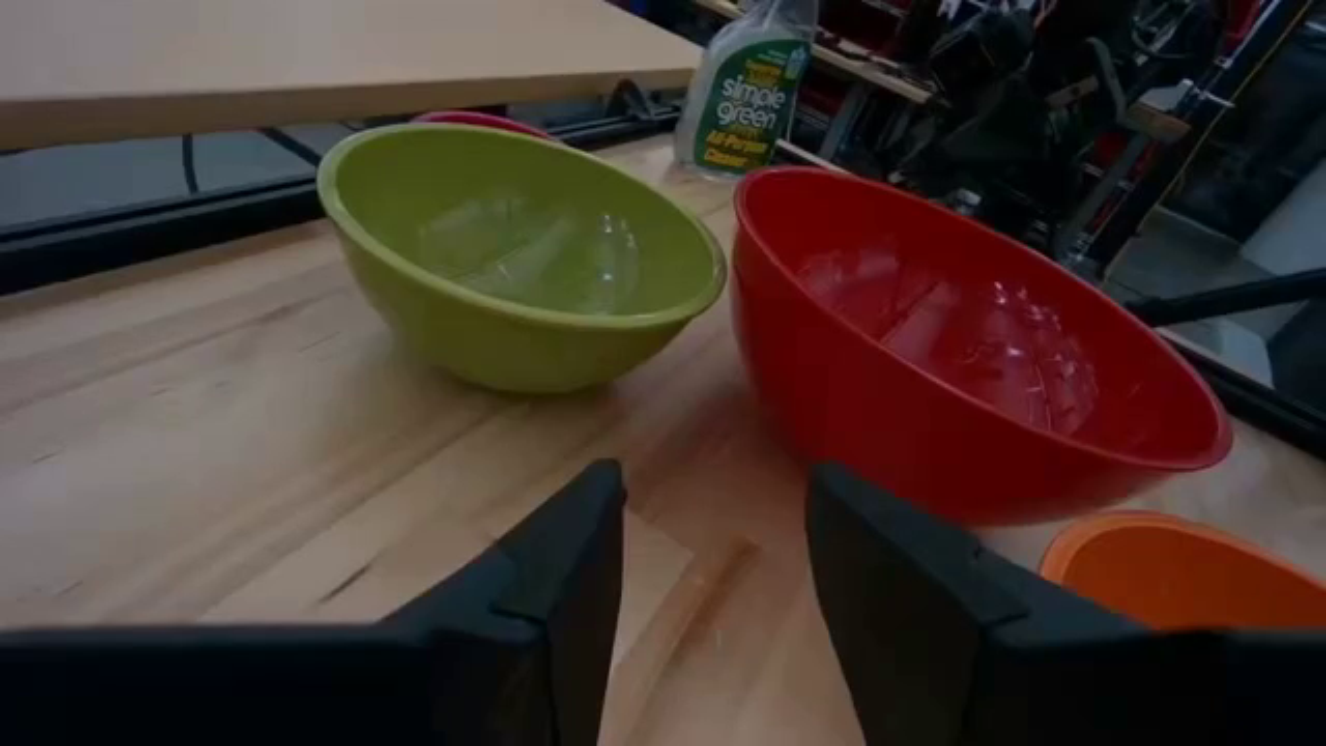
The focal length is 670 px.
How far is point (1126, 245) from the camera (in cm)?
383.3
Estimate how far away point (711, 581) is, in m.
0.28
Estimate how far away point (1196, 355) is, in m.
0.68
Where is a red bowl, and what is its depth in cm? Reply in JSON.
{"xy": [974, 340], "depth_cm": 42.1}
